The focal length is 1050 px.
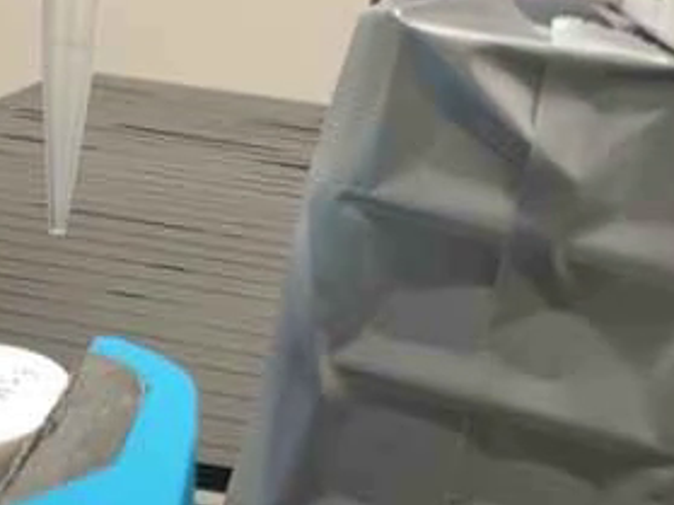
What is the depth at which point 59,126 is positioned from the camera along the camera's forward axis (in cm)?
19.7

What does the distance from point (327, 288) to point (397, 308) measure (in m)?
0.014

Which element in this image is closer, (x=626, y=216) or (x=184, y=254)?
(x=626, y=216)

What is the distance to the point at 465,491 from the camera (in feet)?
0.715

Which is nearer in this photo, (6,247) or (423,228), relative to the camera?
(423,228)

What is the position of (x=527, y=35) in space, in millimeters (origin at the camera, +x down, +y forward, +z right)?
(-38, 190, 34)

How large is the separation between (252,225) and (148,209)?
0.150 ft

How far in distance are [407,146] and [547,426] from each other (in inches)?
2.50

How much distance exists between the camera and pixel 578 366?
206mm

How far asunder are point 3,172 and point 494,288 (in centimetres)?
31.7

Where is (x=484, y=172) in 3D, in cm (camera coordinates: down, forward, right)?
(-1.5, 19.6, 2.7)

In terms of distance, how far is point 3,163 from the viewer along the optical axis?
0.474m

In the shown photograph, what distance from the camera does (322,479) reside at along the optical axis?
220 millimetres

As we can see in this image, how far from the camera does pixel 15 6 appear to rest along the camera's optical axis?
0.818 meters

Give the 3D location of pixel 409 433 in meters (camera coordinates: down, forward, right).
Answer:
(0.037, 0.215, 0.015)

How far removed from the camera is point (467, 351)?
208 mm

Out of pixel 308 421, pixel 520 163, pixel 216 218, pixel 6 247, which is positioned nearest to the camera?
pixel 520 163

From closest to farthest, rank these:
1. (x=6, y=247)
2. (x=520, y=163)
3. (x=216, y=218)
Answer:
(x=520, y=163) < (x=6, y=247) < (x=216, y=218)

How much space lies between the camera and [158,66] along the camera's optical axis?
2.714 feet

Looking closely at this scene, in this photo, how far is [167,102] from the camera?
0.669 m

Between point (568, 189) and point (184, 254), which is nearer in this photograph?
point (568, 189)

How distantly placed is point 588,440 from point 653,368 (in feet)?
0.064

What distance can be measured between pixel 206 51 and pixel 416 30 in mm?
654
